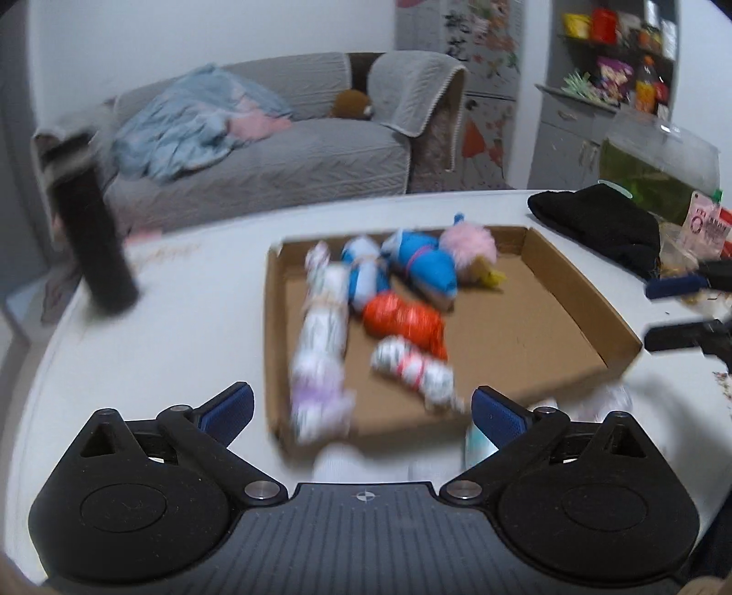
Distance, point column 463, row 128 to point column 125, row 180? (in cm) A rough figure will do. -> 150 centimeters
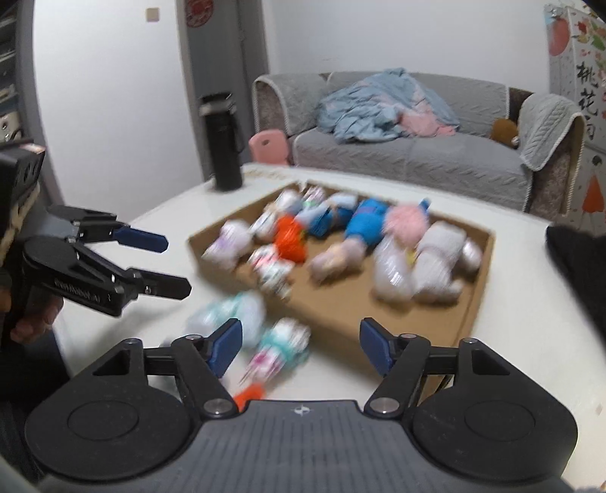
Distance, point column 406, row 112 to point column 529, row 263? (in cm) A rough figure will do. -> 124 centimeters
